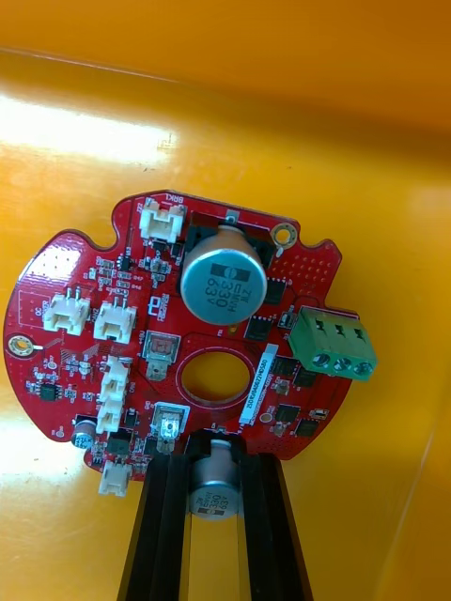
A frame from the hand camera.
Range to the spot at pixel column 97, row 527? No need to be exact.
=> 12cm
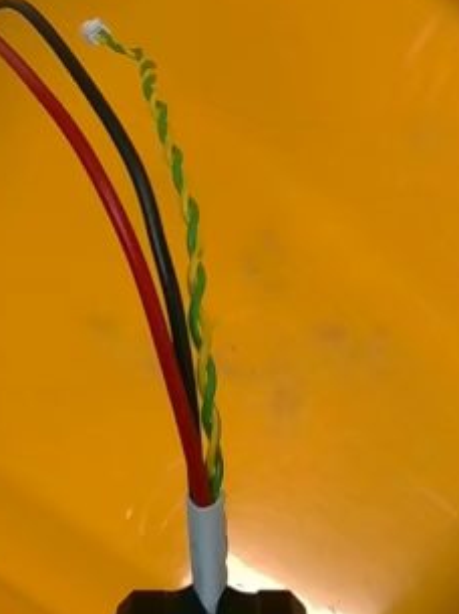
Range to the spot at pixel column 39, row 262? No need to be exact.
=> 25cm
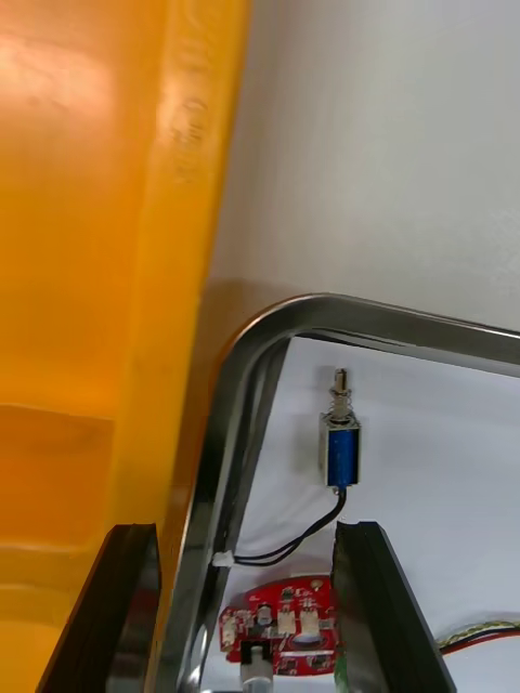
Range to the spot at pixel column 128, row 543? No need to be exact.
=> 9cm
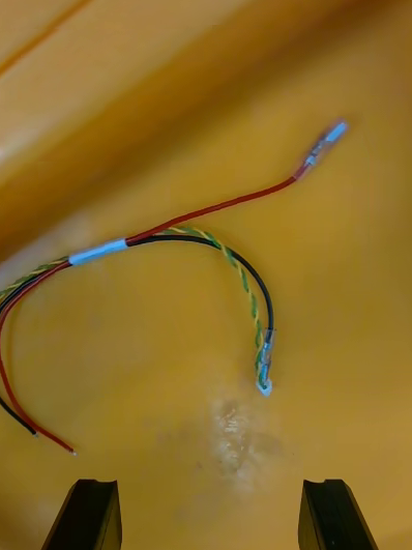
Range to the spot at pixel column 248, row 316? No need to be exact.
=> 16cm
